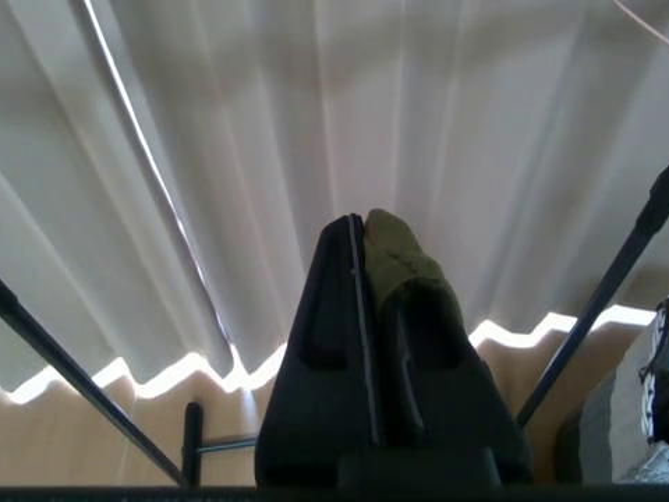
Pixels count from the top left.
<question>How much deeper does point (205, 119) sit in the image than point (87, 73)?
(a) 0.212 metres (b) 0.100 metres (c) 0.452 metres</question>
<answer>b</answer>
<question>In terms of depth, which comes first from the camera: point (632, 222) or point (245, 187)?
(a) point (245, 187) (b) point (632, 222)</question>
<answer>a</answer>
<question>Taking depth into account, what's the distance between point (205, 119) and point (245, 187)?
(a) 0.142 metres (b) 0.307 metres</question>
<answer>a</answer>
